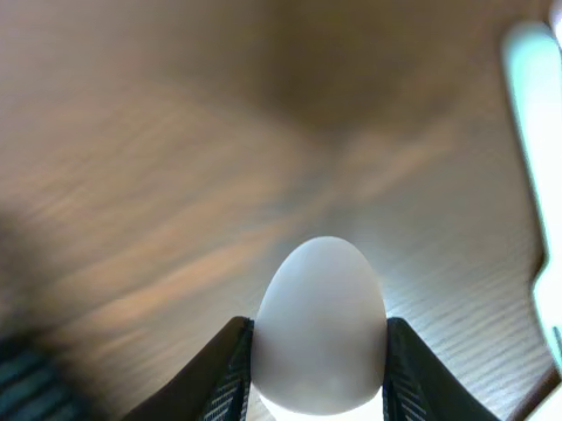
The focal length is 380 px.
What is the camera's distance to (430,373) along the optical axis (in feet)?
0.215

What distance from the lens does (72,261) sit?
0.237 meters

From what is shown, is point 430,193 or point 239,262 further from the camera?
point 239,262

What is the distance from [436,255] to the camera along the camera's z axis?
19.2 cm

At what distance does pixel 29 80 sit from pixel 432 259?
0.803ft

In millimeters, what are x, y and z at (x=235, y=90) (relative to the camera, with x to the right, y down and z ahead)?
(-23, -63, 202)

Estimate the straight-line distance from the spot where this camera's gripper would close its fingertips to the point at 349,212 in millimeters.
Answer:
112

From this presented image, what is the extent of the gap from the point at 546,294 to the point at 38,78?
11.79 inches

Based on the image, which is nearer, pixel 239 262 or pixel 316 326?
pixel 316 326

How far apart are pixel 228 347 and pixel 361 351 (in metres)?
0.033

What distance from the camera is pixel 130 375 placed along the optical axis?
239 millimetres

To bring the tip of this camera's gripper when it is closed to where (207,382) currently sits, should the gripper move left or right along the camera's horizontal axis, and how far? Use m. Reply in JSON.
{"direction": "left", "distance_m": 0.021}

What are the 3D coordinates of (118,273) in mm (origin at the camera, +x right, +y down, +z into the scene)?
(-94, 37, 231)

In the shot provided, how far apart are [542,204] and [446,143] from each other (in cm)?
5.6

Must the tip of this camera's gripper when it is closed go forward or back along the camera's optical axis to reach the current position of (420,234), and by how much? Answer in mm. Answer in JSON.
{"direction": "forward", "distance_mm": 97}

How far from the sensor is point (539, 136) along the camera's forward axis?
0.570ft

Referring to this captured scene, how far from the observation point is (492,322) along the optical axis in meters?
0.190

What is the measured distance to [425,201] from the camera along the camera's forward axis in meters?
0.189

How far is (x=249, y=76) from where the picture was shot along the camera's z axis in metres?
0.200

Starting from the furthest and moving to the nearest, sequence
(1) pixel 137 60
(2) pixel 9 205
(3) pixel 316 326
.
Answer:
(2) pixel 9 205 → (1) pixel 137 60 → (3) pixel 316 326

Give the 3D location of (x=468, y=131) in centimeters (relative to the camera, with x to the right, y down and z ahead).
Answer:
(9.3, -3.9, 18.0)

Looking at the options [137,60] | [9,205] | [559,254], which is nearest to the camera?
[559,254]

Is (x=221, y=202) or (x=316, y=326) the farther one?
(x=221, y=202)

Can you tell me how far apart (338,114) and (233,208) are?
0.076 meters

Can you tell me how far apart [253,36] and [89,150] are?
0.370 ft

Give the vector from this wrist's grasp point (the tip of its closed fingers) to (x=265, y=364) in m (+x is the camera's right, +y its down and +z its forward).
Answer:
(-0.012, 0.004, 0.001)

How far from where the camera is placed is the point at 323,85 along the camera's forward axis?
0.193 m
